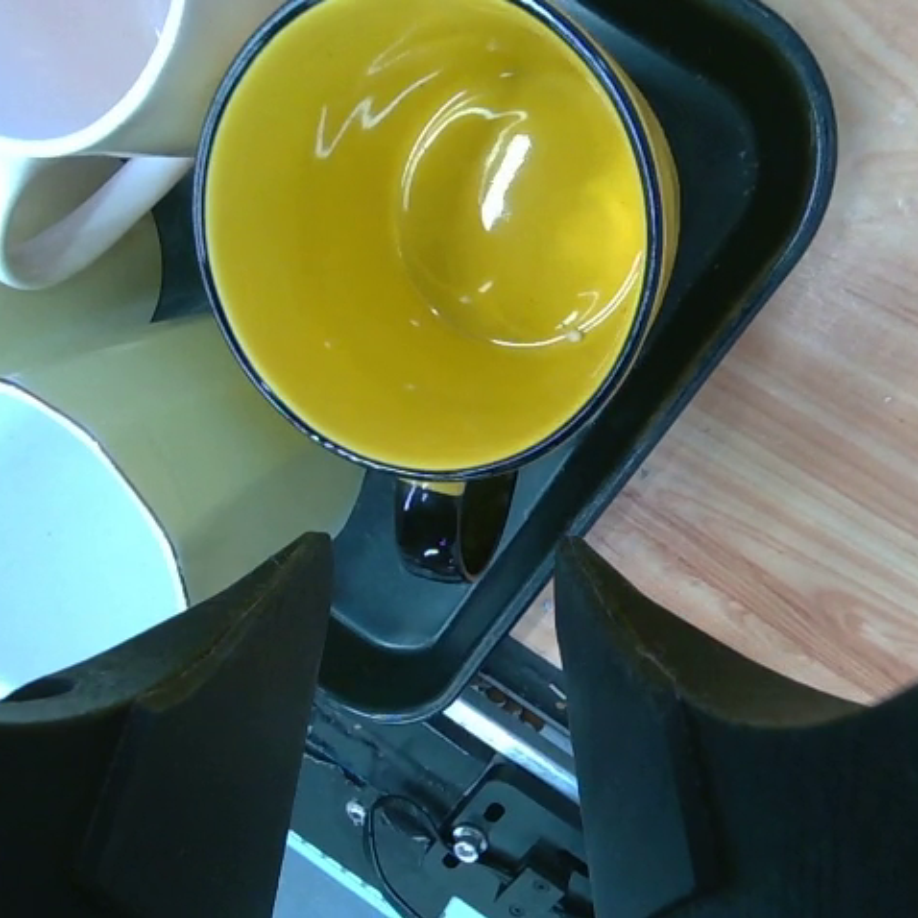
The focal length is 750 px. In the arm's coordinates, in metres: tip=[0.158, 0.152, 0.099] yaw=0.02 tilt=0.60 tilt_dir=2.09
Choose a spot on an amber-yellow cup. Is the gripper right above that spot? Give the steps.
Amber-yellow cup: at (436, 187)
Spot straight below the gripper: (469, 517)
Gap right in the image ≈ -0.025 m
Gap up in the image ≈ 0.070 m
Image right, in the arm's axes = (cos(yaw), sin(yaw)) = (cos(0.02), sin(0.02)) = (1.000, 0.020)
Image up, in the arm's axes = (-sin(yaw), cos(yaw)) = (-0.020, 1.000)
Move = gap right · image right + gap up · image up = -0.025 · (1.000, 0.020) + 0.070 · (-0.020, 1.000) = (-0.026, 0.070) m
New position = tip + move = (0.158, 0.152) + (-0.026, 0.070) = (0.132, 0.222) m
Distance to move = √((-0.026)² + 0.070²) = 0.075 m
Lined up (within 0.02 m)? 0.075 ≥ 0.02, so no
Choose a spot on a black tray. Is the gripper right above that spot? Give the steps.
Black tray: at (736, 91)
Spot straight below the gripper: (469, 517)
Gap right in the image ≈ 0.046 m
Gap up in the image ≈ 0.091 m
Image right, in the arm's axes = (cos(yaw), sin(yaw)) = (cos(0.02), sin(0.02)) = (1.000, 0.020)
Image up, in the arm's axes = (-sin(yaw), cos(yaw)) = (-0.020, 1.000)
Move = gap right · image right + gap up · image up = 0.046 · (1.000, 0.020) + 0.091 · (-0.020, 1.000) = (0.044, 0.092) m
New position = tip + move = (0.158, 0.152) + (0.044, 0.092) = (0.202, 0.244) m
Distance to move = √(0.044² + 0.092²) = 0.102 m
Lined up (within 0.02 m)? 0.102 ≥ 0.02, so no
